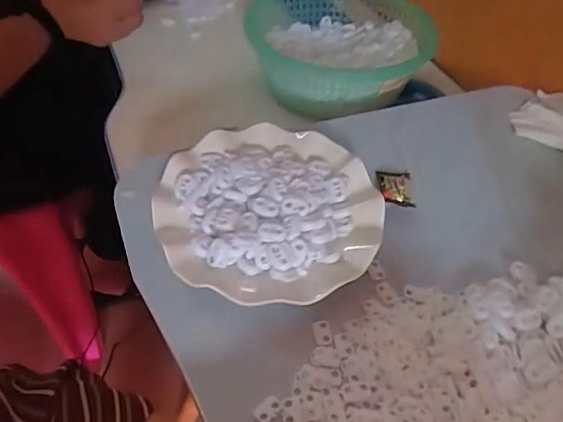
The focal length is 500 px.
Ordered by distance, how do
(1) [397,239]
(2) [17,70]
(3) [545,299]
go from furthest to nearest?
(2) [17,70] → (1) [397,239] → (3) [545,299]

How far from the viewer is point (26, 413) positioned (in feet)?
0.92

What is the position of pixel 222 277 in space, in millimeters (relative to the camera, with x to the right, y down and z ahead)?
(-43, 48, 360)

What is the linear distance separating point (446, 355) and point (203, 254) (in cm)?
18.5

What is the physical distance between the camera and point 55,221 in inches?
38.81

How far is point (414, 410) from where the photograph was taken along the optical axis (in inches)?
12.42

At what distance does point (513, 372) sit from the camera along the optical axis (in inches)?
13.13

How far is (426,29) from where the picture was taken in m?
0.62

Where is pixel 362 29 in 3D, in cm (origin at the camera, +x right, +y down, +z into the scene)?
(10.9, -24.5, 66.9)

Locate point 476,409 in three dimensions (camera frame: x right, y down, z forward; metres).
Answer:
(0.124, 0.126, 0.316)

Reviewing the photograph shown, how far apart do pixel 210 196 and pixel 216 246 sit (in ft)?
0.18

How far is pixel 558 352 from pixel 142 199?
0.34m

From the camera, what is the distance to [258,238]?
1.222ft

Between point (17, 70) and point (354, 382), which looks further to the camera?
point (17, 70)

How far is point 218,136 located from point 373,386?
24.0 centimetres

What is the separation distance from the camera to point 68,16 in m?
0.65

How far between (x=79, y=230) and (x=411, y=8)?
757mm

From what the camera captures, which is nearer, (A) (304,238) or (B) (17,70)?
(A) (304,238)

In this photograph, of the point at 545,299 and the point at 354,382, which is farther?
the point at 545,299

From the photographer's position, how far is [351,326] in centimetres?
35.8

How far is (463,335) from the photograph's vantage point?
34.9 centimetres

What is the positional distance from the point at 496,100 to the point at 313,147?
0.23 meters

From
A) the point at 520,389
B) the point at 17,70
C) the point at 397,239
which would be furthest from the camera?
the point at 17,70
